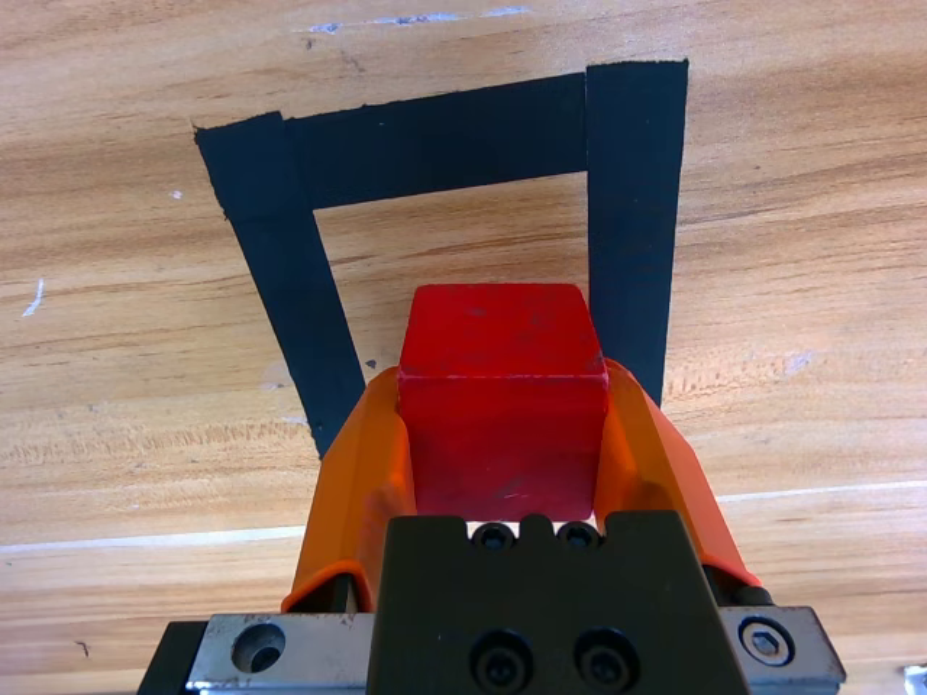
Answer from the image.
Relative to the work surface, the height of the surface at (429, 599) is 9 centimeters.
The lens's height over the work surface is 12 centimeters.
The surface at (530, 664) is 9 centimeters above the work surface.
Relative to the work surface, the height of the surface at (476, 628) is 9 centimeters.
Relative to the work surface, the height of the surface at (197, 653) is 9 centimeters.
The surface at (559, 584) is 8 centimeters above the work surface.
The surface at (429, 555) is 8 centimeters above the work surface.
